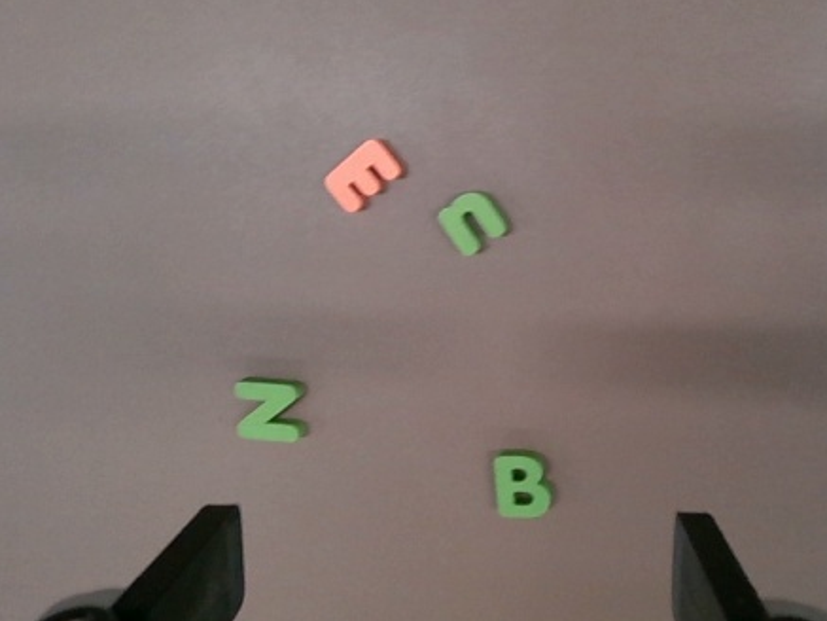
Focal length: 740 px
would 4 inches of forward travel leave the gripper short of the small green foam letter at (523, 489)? yep
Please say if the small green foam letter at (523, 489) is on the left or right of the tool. right
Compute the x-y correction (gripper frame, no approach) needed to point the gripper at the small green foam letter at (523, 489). right: 0.7 inches; down: 2.2 inches
